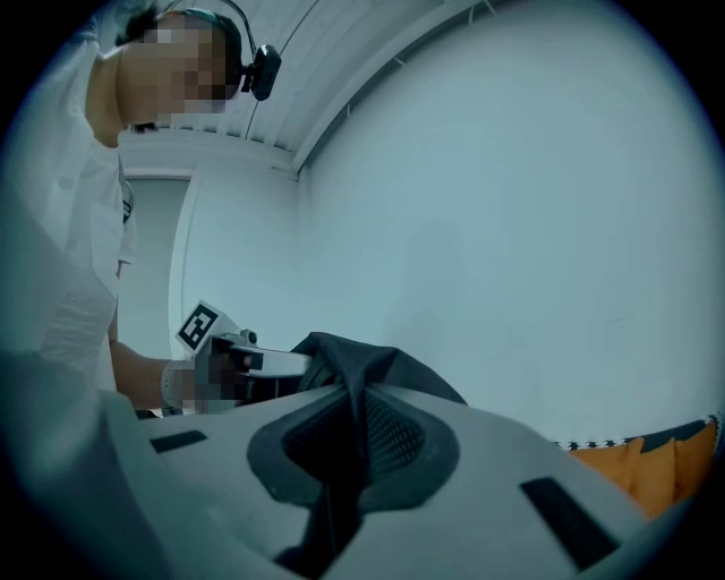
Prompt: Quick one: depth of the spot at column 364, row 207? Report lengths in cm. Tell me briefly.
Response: About 89.1cm.

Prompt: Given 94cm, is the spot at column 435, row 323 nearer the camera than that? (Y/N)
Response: Y

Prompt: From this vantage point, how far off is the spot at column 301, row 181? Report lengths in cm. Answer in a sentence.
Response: Its depth is about 145.1cm.

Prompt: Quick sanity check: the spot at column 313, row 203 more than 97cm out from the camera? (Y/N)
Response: Y

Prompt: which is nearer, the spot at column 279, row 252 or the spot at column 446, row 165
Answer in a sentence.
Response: That would be the spot at column 446, row 165.

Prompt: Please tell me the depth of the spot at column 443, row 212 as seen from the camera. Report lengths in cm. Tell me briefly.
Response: About 57.7cm.

